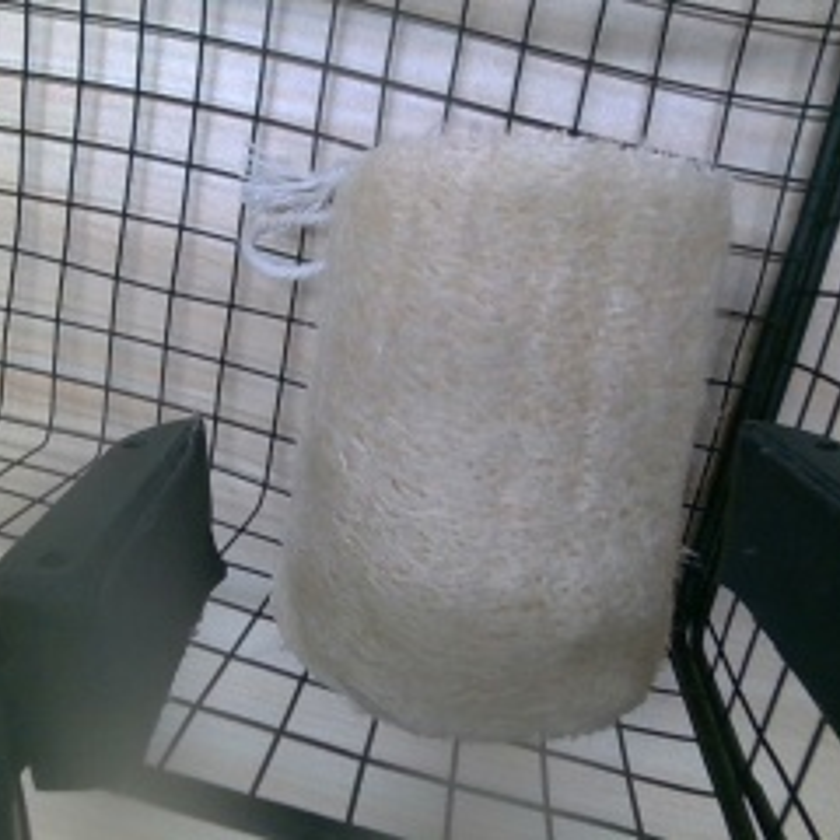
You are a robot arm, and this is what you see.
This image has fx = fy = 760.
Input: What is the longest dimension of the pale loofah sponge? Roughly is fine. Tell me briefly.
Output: Maybe 78 mm.
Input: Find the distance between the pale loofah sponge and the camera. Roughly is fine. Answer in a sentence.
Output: The pale loofah sponge sits about 99 mm away.
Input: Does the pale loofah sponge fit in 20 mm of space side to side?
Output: Nope.
